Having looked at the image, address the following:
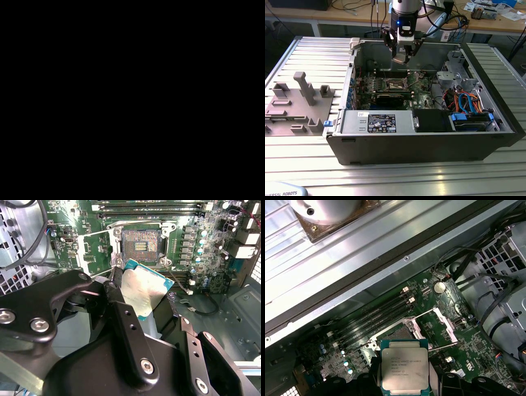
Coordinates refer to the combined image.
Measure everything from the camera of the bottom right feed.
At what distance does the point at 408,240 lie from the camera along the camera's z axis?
141 millimetres

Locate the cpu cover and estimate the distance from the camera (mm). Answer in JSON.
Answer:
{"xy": [447, 325], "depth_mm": 275}

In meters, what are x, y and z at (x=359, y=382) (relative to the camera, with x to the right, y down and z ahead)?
(-0.022, 0.051, 0.099)

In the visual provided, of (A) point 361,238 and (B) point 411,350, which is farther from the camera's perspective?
(A) point 361,238

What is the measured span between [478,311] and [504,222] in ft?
0.491

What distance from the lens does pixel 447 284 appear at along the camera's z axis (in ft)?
0.941

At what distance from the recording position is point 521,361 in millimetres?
259

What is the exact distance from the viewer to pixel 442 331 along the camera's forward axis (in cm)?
28.2

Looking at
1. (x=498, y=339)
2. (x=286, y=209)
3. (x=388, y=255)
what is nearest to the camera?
(x=388, y=255)

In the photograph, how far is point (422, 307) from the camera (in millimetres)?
285

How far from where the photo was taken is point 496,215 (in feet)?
0.511

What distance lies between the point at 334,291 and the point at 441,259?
7.70 inches

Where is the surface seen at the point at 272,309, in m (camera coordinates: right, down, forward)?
(-0.235, 0.019, 0.304)

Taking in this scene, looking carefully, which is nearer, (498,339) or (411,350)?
(411,350)

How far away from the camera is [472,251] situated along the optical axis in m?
0.292

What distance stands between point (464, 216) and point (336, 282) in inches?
4.99

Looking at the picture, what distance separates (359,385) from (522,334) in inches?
8.55

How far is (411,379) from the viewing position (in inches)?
5.52
